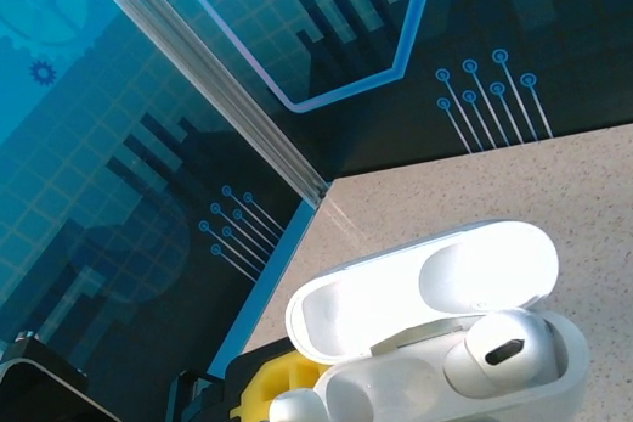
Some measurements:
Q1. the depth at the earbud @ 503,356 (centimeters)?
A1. 9.4 centimeters

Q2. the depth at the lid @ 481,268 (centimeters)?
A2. 10.4 centimeters

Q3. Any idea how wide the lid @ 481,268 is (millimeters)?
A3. 18 millimeters

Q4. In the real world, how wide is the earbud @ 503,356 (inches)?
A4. 0.6 inches

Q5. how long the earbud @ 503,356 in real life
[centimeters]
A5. 2.2 centimeters

